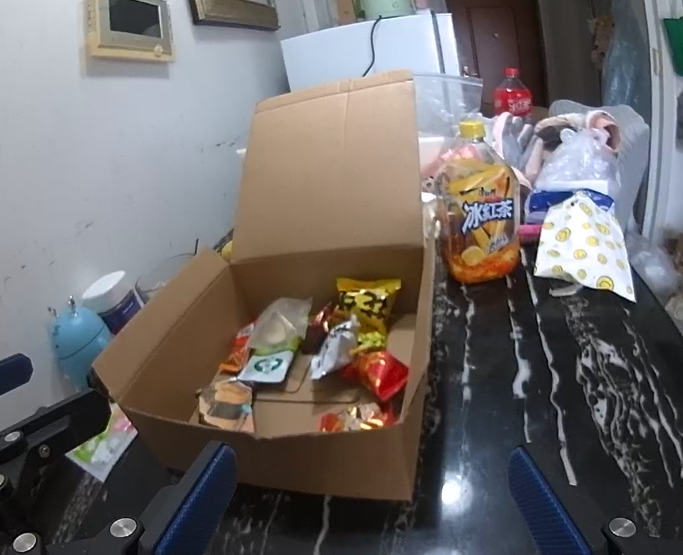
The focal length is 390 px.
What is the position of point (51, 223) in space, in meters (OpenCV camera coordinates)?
(-0.411, -0.094, 0.438)

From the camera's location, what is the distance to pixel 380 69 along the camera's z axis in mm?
1020

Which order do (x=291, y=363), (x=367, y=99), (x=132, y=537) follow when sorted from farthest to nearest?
(x=367, y=99) → (x=291, y=363) → (x=132, y=537)

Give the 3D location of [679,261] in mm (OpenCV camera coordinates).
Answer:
(1635, -159, 1377)

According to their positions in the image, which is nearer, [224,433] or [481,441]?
[224,433]

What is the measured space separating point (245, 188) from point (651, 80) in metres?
2.013

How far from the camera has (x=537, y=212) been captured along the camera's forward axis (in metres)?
0.551

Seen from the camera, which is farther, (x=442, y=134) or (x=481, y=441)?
(x=442, y=134)

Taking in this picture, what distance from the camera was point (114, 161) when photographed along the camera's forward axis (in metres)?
0.563

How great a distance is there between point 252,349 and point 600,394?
35.6 centimetres

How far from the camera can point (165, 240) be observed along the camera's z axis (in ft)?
2.259

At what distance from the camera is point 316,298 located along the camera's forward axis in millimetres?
459

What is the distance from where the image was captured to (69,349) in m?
0.394

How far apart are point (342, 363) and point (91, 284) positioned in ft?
1.393

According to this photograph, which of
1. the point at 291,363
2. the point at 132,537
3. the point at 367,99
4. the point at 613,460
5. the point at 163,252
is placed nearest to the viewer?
the point at 132,537

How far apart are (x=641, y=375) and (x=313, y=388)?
326mm

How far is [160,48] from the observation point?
61.5cm

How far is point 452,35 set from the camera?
0.941 m

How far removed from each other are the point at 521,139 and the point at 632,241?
137.7 centimetres

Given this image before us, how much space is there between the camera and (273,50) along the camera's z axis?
3.869 feet

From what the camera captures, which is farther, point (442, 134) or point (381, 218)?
point (442, 134)

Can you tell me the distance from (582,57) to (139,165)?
327.7cm

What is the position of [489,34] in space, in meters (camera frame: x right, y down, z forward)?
(1.353, -2.452, 3.088)
